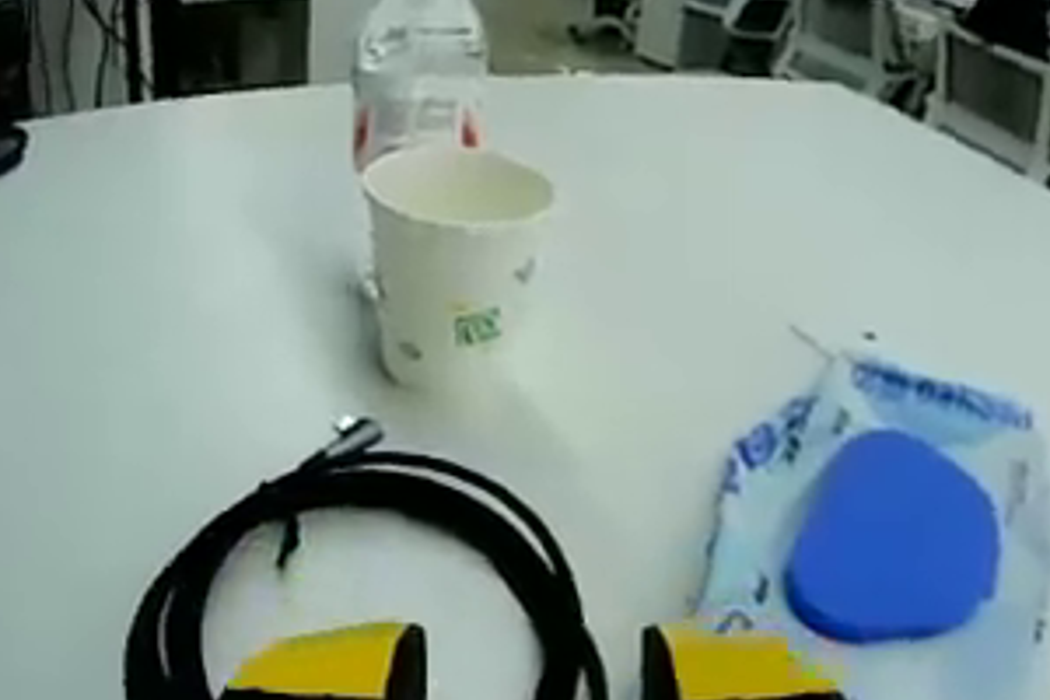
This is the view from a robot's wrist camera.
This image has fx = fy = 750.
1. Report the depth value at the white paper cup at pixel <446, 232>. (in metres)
0.251
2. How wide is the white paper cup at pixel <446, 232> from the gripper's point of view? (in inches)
2.3
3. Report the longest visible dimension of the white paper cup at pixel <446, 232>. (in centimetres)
9.4
